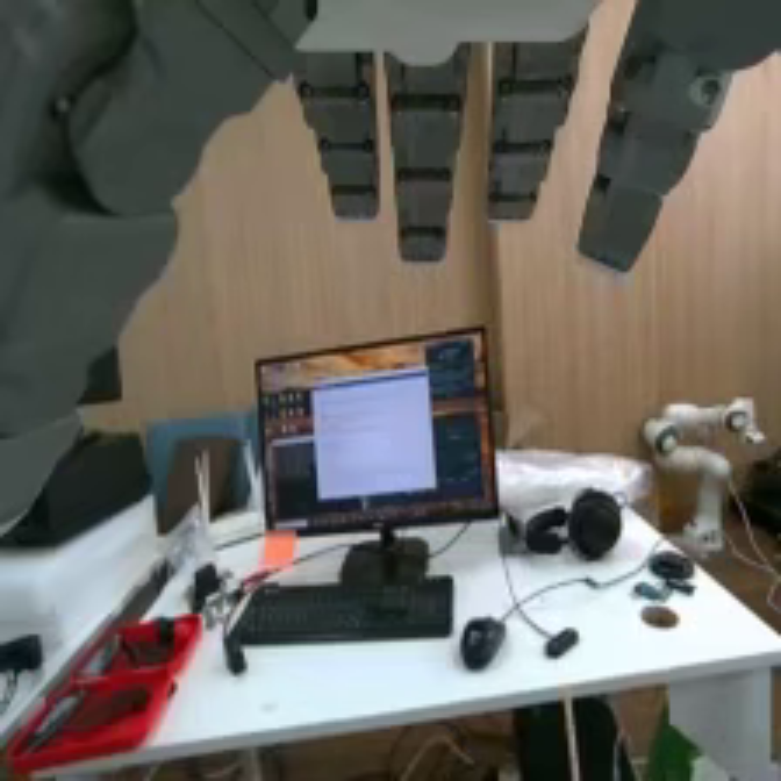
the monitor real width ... 19.9 in.
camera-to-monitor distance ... 42.2 in.
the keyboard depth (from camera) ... 36.9 in.
